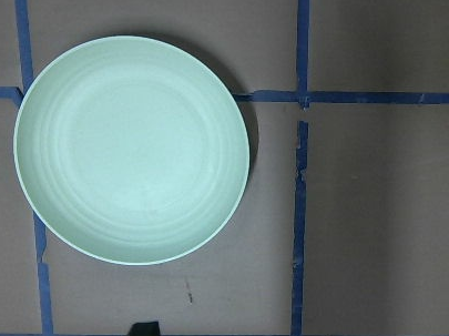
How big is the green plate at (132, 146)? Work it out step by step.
True span ≈ 20.0 cm
Opposite edges: (13, 150), (248, 150)
Span in the image = 248 - 13 = 235 px
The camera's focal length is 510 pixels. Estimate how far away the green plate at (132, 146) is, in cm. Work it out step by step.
Depth = focal length * true span / span in the image = 510 * 20.0 / 235 = 43.4 cm
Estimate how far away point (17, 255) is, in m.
0.486
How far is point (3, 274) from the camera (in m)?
0.490
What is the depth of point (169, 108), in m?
0.455
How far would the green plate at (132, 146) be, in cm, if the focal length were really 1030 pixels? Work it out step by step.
Depth = focal length * true span / span in the image = 1030 * 20.0 / 235 = 87.7 cm
